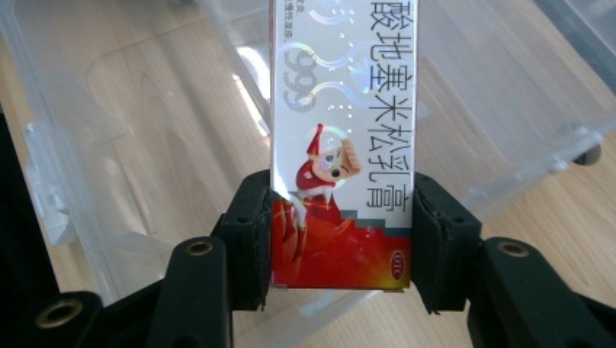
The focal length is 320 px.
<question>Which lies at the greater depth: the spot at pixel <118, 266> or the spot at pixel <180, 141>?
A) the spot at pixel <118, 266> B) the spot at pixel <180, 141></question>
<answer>B)</answer>
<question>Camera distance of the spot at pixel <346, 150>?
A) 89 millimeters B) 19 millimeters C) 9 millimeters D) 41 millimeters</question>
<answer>A)</answer>
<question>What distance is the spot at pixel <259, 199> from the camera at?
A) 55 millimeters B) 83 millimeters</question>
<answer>B)</answer>
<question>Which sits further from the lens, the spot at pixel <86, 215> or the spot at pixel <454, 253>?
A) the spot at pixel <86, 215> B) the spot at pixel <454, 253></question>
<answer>A)</answer>
